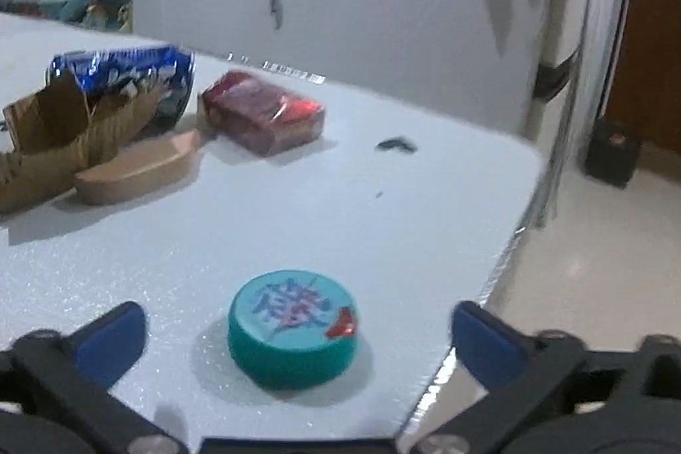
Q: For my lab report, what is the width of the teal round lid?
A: 4.6 centimeters.
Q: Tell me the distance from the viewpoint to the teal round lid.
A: 17.0 centimeters.
